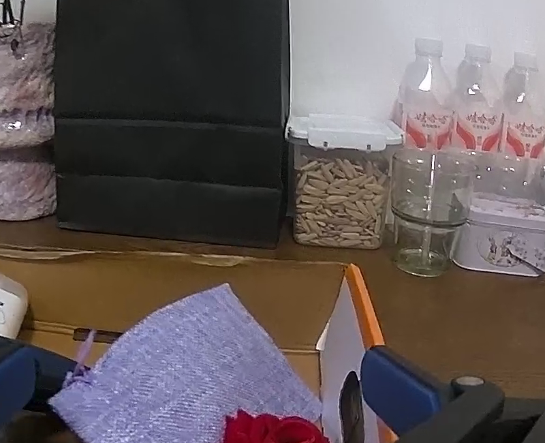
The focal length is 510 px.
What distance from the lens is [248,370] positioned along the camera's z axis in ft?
0.87

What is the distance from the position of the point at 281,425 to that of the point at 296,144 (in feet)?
1.18

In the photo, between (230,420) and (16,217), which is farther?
(16,217)

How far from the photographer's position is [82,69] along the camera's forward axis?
51.5cm

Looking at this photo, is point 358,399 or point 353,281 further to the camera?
point 353,281

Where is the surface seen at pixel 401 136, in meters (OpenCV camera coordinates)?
(0.139, -0.089, 0.523)

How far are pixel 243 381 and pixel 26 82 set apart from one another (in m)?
0.46

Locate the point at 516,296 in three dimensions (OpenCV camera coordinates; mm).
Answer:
(243, 72, 457)

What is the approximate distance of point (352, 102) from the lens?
24.02 inches

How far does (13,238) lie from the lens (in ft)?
1.77

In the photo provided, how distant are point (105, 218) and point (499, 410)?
1.744 feet

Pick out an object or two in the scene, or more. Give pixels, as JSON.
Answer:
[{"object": "lilac mesh bag", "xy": [178, 384]}, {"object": "box", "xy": [172, 289]}]

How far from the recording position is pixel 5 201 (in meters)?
0.57

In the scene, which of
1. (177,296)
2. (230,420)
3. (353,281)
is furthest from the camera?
(177,296)

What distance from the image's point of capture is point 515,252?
0.50 meters

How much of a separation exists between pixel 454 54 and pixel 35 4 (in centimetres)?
55.6

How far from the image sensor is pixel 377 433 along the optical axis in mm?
199

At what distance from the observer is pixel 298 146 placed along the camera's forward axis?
0.52 metres
